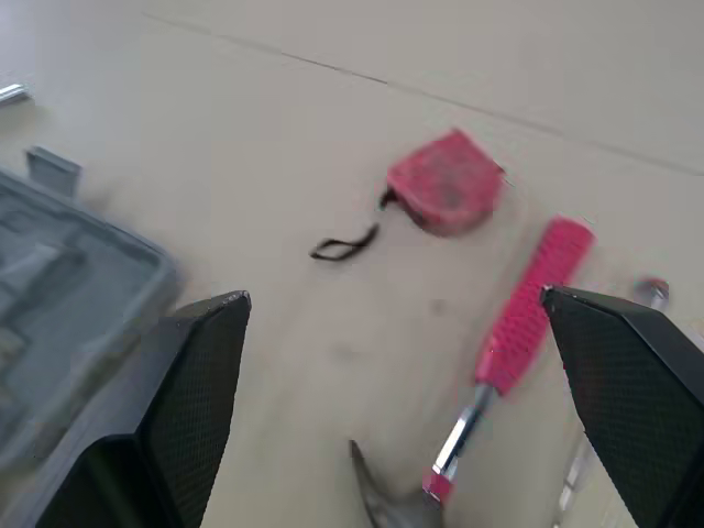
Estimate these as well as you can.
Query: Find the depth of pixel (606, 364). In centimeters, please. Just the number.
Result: 7.8
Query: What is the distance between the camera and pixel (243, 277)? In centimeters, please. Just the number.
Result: 23.1
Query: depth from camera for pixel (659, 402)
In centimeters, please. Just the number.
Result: 6.5
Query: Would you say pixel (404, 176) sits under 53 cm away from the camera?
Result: yep
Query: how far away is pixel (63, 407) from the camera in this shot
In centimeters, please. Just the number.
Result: 19.2
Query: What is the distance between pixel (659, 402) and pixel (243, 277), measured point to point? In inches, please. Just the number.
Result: 7.8
